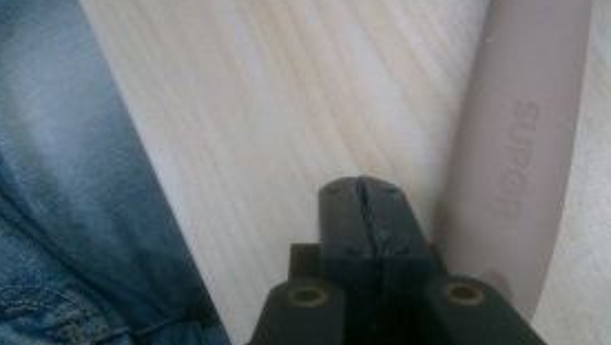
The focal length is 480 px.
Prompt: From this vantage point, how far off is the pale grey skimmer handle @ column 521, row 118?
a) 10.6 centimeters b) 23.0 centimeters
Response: a) 10.6 centimeters

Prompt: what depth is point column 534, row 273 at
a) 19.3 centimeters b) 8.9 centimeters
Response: b) 8.9 centimeters

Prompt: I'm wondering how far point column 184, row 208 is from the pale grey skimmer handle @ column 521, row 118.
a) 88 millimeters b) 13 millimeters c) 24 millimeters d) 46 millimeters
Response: a) 88 millimeters

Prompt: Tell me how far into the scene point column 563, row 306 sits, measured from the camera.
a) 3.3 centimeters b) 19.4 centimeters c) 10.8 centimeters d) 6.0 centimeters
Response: c) 10.8 centimeters

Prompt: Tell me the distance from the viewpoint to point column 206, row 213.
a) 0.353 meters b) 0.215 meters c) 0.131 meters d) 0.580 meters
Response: c) 0.131 meters

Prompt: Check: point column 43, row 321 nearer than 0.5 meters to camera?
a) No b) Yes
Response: b) Yes

